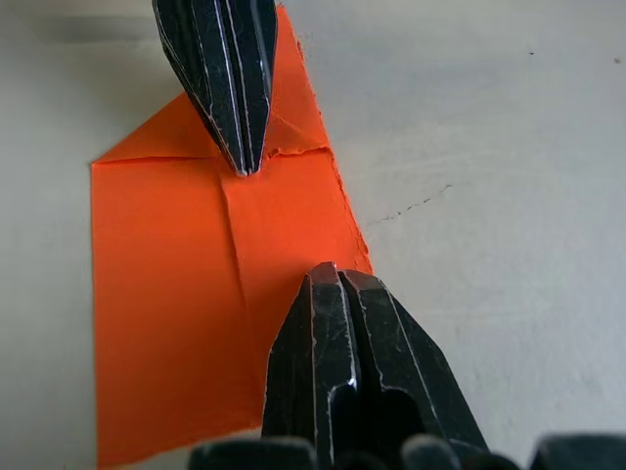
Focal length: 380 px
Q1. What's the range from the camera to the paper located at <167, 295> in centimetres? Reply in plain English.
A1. I'd estimate 9.8 cm.

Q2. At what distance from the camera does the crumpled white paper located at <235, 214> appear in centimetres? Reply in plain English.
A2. I can't see the crumpled white paper here.

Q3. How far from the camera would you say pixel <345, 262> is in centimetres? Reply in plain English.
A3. That's 10.8 cm.

